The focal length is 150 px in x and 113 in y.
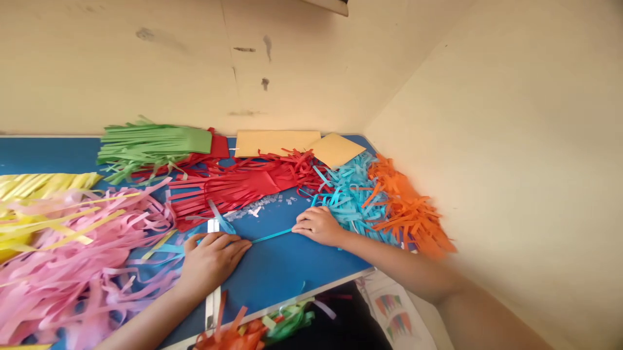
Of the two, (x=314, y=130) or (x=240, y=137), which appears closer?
(x=240, y=137)

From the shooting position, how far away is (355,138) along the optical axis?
0.662 m

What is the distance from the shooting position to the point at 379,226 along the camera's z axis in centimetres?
41.4

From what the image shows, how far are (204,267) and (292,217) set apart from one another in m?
0.197

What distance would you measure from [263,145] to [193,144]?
0.616 feet

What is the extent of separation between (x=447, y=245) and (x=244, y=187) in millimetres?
615

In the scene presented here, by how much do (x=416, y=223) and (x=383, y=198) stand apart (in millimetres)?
131

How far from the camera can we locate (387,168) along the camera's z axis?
55.2 cm

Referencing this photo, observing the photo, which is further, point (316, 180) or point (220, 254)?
point (316, 180)

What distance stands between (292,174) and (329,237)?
238 millimetres

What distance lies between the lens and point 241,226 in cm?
35.0

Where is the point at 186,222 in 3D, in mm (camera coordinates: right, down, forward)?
(-271, 134, 323)

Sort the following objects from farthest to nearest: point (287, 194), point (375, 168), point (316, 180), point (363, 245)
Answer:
point (375, 168) > point (316, 180) > point (287, 194) > point (363, 245)

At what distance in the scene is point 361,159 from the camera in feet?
1.840

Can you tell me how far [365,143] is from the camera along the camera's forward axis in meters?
0.649

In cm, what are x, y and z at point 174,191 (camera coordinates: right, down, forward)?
(-33.5, 5.2, 36.4)

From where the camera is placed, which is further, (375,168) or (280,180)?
(375,168)

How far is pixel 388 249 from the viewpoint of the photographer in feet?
1.039

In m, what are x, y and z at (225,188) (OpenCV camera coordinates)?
(-0.228, 0.047, 0.390)

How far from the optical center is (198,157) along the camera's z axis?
41.8 cm

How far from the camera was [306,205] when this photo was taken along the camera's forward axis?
419 millimetres

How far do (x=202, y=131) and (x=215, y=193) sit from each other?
26.7 cm

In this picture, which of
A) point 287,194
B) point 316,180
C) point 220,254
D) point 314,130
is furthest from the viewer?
point 314,130
